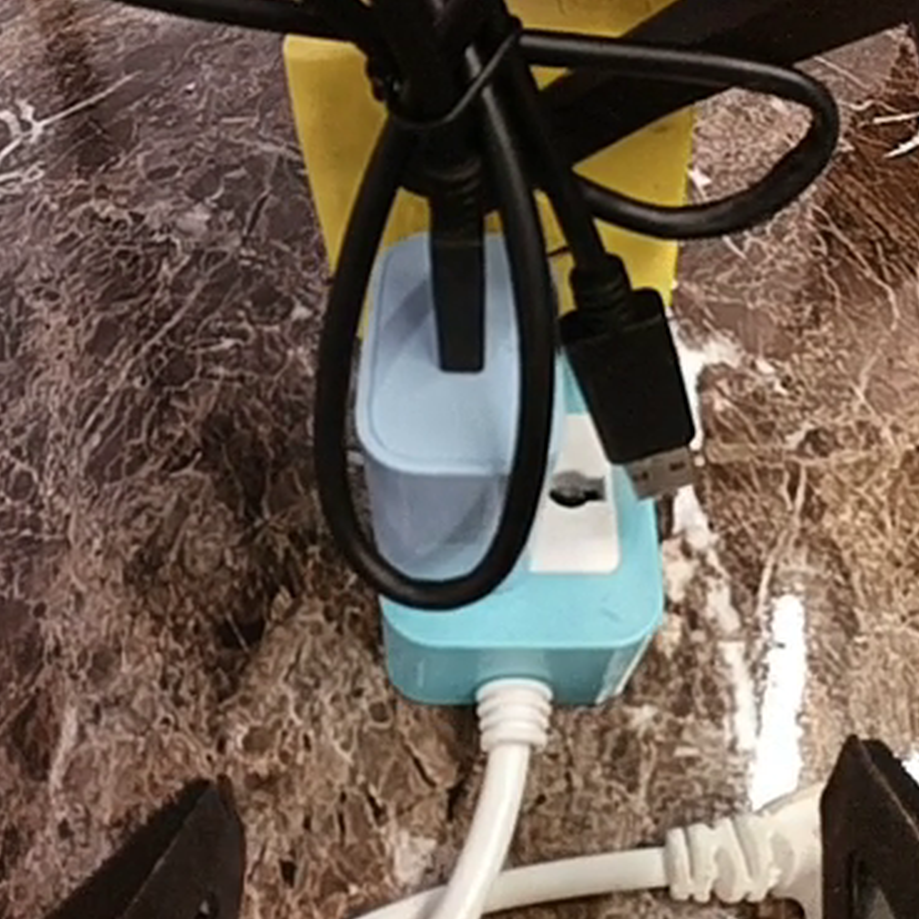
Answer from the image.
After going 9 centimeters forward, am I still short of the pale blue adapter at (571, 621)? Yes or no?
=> no
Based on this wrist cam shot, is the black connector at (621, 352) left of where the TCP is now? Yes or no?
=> no
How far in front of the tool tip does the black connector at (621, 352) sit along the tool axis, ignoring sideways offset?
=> 4.2 centimeters
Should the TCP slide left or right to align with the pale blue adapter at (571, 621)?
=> right
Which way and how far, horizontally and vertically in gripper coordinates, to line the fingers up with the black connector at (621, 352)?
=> right 1.6 centimeters, up 4.3 centimeters
